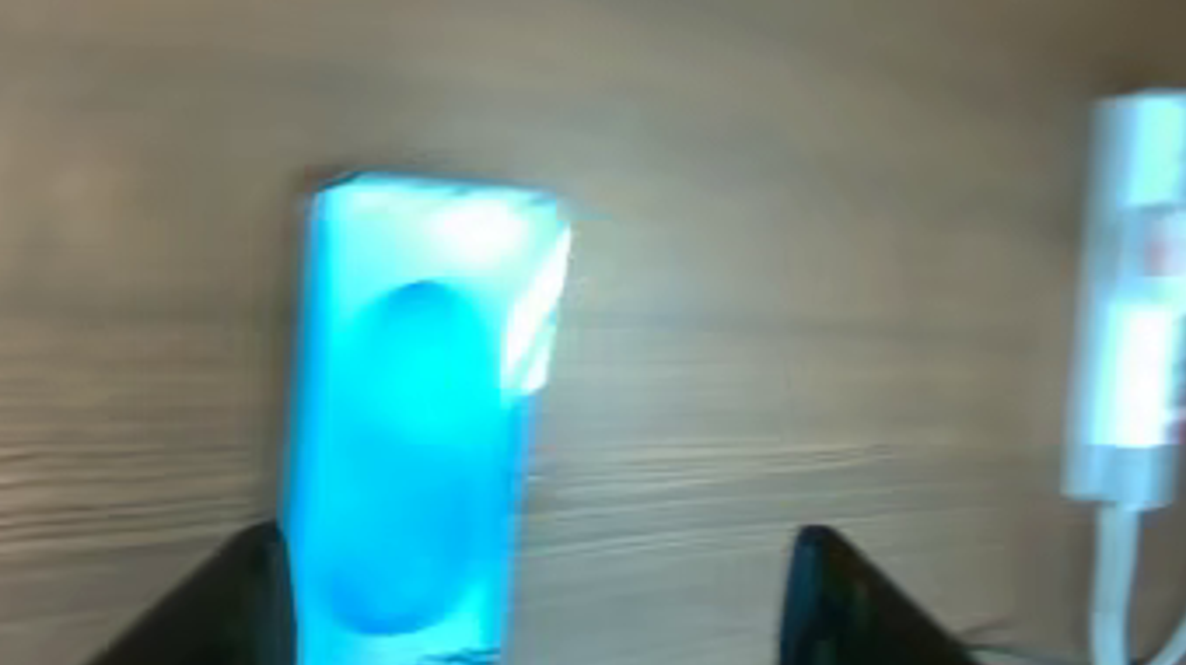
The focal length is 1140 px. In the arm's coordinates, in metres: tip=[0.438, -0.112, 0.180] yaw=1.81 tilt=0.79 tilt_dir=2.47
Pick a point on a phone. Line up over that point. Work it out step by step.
Phone: at (435, 253)
Where the gripper would land: (4, 329)
Offset right in the image: about 0.105 m
Offset up in the image: about 0.013 m
Image right, in the arm's axes = (cos(yaw), sin(yaw)) = (cos(1.81), sin(1.81)) = (-0.237, 0.972)
Image up, in the arm's axes = (-sin(yaw), cos(yaw)) = (-0.972, -0.237)
Move = offset right * image right + offset up * image up = 0.105 * (-0.237, 0.972) + 0.013 * (-0.972, -0.237) = (-0.038, 0.099) m
Target = tip + move = (0.438, -0.112) + (-0.038, 0.099) = (0.400, -0.013) m
Length of the move = sqrt((-0.038)^2 + 0.099^2) = 0.106 m
Already lined up (within 0.02 m)? 0.106 >= 0.02, so no
